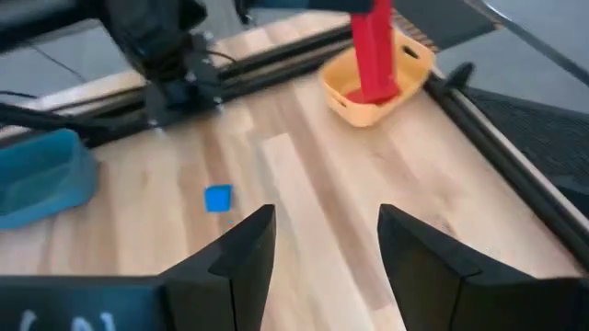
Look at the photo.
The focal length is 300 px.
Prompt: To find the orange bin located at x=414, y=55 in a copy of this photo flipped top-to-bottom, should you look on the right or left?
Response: right

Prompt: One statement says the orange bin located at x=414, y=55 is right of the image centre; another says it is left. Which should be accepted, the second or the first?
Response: the first

